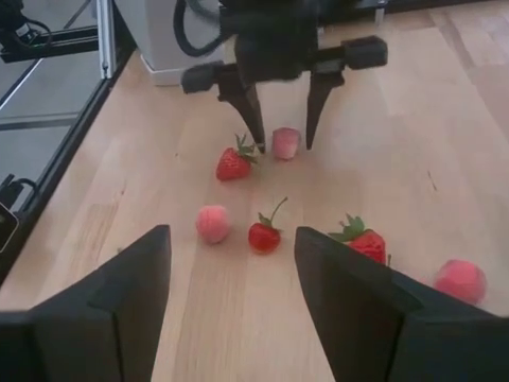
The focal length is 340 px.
I need the approach-axis distance from the fingertips to the pink fruit @ x=285, y=136. Tell me briefly.
Answer:
Approx. 26 cm.
Am I, at my fingertips, closer than 14 cm to the small red strawberry @ x=233, y=168?
Answer:
no
How much left-right adjustment before the fingers are lined up with the pink fruit @ x=285, y=136? Tell me briefly.
Answer:
Around 7 cm right.
